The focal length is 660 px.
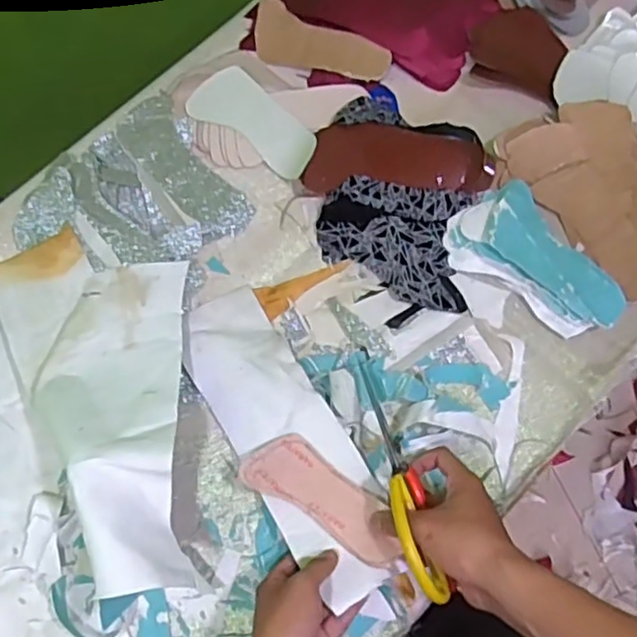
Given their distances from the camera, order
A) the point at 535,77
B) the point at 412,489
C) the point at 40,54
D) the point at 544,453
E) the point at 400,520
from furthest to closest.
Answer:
the point at 40,54
the point at 535,77
the point at 544,453
the point at 412,489
the point at 400,520

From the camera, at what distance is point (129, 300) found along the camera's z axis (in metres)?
0.655

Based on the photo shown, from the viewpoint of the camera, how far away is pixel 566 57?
751mm

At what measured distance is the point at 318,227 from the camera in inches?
27.89

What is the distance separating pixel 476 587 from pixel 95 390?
36.4 centimetres

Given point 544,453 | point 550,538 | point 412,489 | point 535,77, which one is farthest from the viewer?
point 550,538

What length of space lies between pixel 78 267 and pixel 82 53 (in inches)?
22.33

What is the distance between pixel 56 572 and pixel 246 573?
17.3 cm

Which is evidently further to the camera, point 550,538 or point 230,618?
point 550,538

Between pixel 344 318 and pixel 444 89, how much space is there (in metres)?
0.306

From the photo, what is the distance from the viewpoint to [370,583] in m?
0.554

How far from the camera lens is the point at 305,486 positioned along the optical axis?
1.978ft

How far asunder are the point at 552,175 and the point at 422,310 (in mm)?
210

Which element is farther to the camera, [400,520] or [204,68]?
[204,68]

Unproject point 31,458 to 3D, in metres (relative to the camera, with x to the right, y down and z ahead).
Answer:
(-0.278, 0.135, 0.639)

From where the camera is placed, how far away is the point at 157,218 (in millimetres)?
703

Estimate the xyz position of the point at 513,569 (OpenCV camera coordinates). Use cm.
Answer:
(14.1, 18.2, 47.3)

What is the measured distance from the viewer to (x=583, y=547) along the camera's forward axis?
1.342m

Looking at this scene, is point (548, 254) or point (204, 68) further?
point (204, 68)

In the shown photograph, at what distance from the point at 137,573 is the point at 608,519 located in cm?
115.7

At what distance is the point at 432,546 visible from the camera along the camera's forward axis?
51.8cm

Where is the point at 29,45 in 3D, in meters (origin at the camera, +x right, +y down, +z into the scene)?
(-0.456, -0.430, 1.039)

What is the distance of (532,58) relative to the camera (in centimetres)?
75.2
